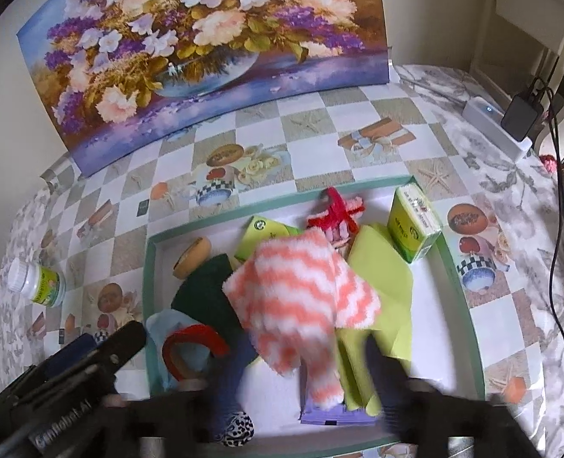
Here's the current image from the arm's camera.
The direct distance between the teal-rimmed tray seen at 463,306 and the point at 350,190 works out to 15.5 cm.
The depth at the teal-rimmed tray seen at 463,306 is 17.8 cm.
The picture puts the point at 313,374 at a depth of 12.5 cm.
From the lens, the point at 296,43 is about 32.3 cm away.
Comparing the point at 280,223 with the point at 126,165, the object at greater depth is the point at 126,165.
In terms of distance to the camera, between the point at 350,190 and the point at 177,64 the larger belongs to the point at 177,64.
